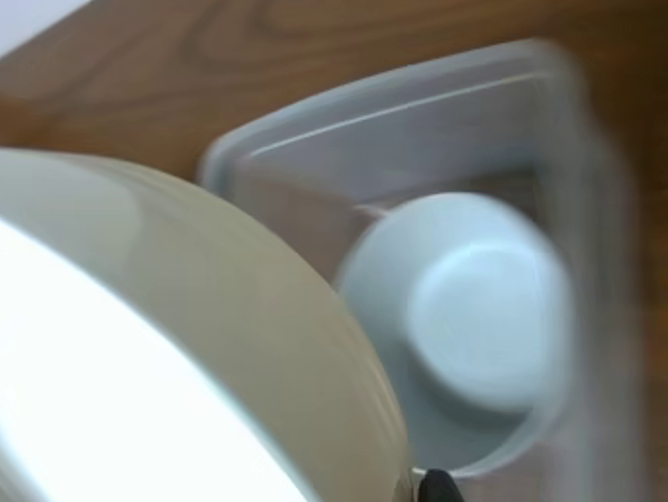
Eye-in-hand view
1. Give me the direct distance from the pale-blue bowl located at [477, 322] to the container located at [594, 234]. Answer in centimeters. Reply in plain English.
From the pale-blue bowl located at [477, 322] to the container located at [594, 234] it is 6.8 cm.
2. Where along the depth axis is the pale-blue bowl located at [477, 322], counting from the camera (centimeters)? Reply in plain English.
The z-distance from the camera to the pale-blue bowl located at [477, 322] is 29.9 cm.
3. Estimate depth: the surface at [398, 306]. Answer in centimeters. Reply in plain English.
The camera sees the surface at [398, 306] at a depth of 31.8 cm.
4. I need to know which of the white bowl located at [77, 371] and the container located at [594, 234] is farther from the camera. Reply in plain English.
Given the white bowl located at [77, 371] and the container located at [594, 234], the farther one from the lens is the container.
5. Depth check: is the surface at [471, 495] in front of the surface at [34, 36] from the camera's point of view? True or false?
True.
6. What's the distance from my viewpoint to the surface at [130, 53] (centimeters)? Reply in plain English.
In camera coordinates, the surface at [130, 53] has a depth of 58.6 cm.
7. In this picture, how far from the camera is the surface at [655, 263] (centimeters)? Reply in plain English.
In camera coordinates, the surface at [655, 263] has a depth of 25.5 cm.
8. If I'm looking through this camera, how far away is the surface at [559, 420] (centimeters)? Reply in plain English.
The camera is separated from the surface at [559, 420] by 26.8 cm.
